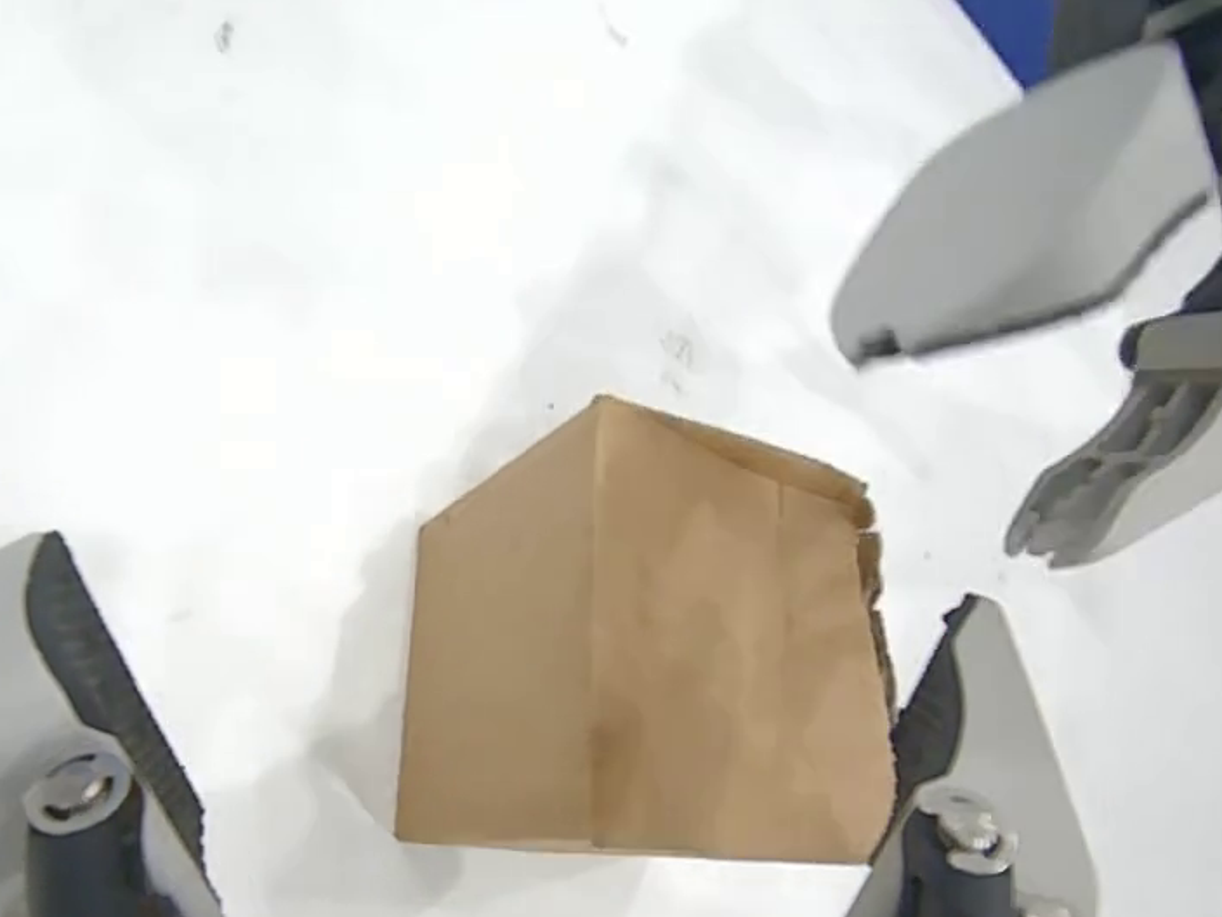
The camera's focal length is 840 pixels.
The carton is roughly 10.7 cm across.
